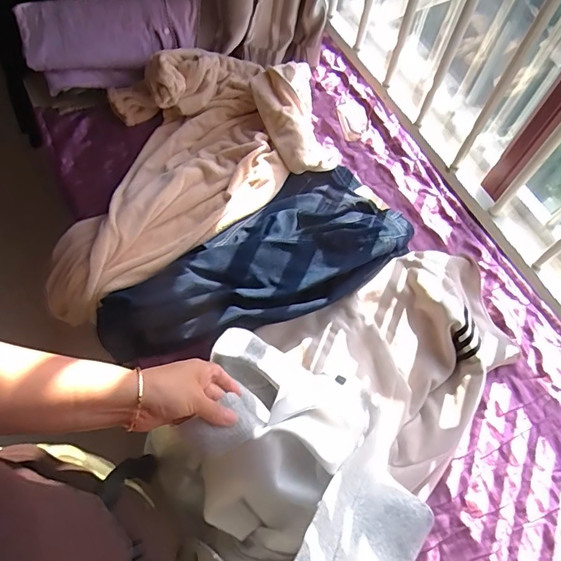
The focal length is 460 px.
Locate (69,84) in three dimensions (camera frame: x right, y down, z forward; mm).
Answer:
(-459, -427, 1002)

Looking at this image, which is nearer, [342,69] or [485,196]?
[485,196]

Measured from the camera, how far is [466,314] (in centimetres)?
81.8

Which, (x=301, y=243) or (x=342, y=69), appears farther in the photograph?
(x=342, y=69)

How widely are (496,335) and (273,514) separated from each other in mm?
550

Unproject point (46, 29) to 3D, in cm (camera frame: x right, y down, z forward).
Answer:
(-50.9, -54.4, 99.7)

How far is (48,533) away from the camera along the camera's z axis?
0.229 metres

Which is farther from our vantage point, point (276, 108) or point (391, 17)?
point (391, 17)

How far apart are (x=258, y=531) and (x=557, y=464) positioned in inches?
21.17

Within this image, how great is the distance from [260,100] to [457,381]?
67.6 cm

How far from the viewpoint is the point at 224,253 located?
2.696ft

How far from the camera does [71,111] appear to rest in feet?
3.410

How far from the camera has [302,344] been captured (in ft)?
2.687

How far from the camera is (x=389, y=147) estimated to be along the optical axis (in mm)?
1040

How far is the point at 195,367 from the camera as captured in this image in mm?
452

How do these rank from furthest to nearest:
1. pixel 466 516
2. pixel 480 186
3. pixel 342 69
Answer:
pixel 342 69, pixel 480 186, pixel 466 516

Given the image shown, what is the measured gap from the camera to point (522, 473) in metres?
0.770

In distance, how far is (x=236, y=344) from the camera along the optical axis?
29.40 inches

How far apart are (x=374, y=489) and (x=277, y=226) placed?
49.5 cm

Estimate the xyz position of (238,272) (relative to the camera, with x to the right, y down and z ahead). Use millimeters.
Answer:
(-75, -15, 826)

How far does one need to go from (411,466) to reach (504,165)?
56.0 centimetres

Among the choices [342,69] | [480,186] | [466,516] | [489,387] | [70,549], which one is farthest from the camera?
[342,69]

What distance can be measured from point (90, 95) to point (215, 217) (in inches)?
17.45
